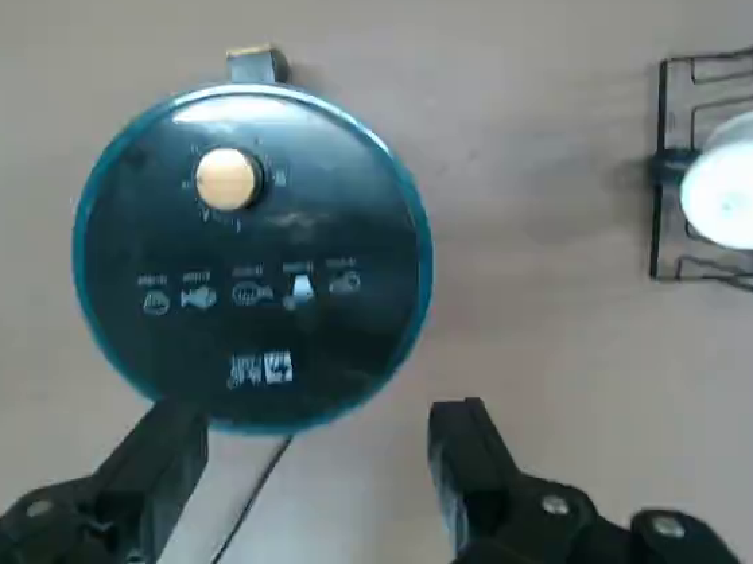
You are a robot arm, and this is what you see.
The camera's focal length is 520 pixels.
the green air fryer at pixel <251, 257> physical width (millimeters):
208
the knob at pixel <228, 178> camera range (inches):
10.6
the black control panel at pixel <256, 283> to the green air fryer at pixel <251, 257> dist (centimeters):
1.5
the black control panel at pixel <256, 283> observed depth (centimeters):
30.0
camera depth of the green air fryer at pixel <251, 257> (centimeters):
29.7
